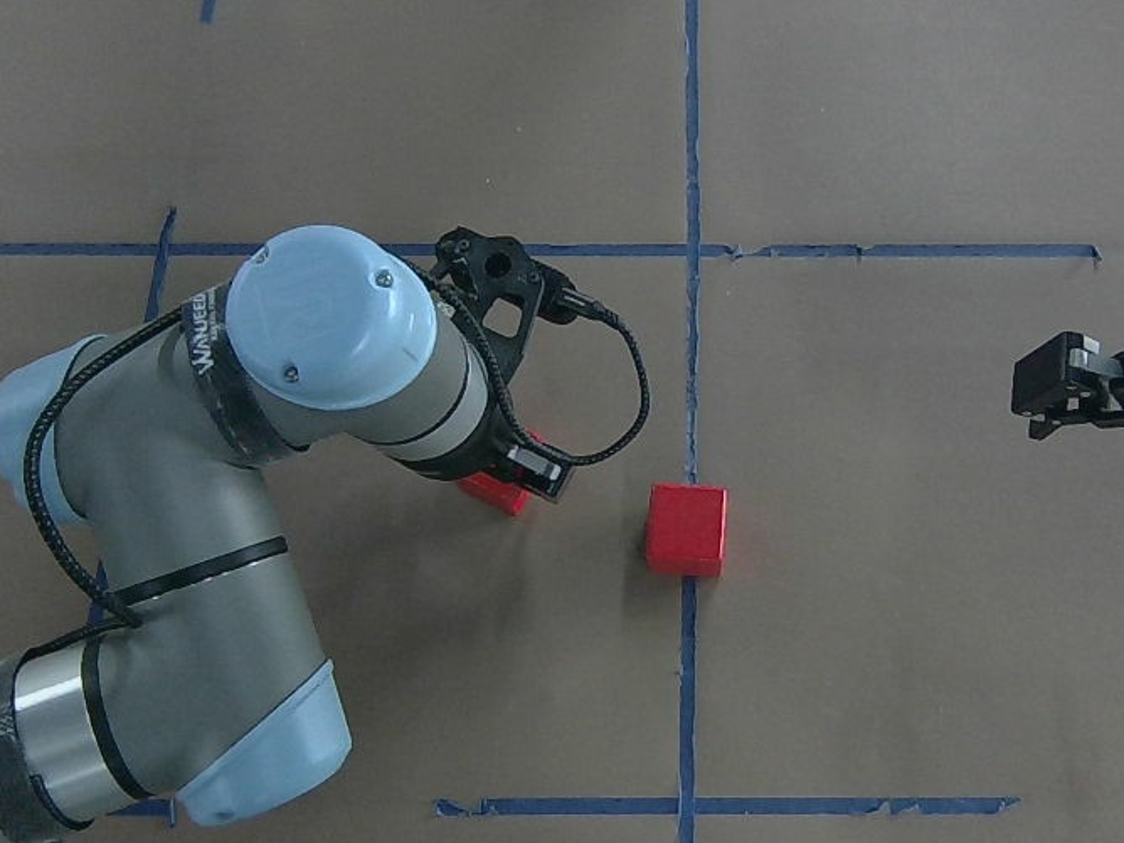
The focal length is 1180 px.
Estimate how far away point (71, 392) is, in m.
0.498
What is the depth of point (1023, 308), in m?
0.885
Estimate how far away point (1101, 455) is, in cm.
84.2
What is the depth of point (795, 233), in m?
0.902
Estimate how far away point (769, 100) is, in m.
0.944
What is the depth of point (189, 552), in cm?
50.2
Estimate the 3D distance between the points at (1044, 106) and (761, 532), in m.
0.418
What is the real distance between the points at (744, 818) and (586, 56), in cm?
59.4
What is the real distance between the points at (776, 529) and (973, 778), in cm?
20.7
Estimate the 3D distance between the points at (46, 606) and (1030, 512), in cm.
67.6
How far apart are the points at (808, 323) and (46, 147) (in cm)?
61.6
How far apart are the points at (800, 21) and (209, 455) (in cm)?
64.1
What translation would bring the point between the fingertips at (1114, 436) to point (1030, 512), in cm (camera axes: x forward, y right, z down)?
16.2, -0.5, 5.9
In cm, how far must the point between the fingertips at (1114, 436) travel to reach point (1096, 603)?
18.8
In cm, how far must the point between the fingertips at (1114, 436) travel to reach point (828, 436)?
23.4
